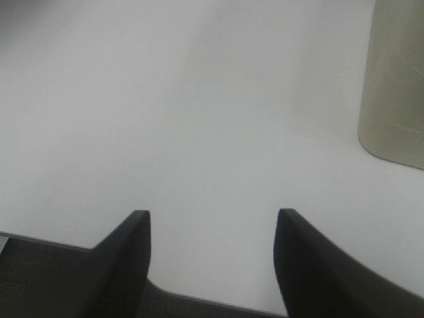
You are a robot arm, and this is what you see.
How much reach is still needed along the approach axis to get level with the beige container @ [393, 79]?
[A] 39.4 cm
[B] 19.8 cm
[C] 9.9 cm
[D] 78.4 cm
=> B
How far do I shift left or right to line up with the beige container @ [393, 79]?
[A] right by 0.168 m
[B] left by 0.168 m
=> A
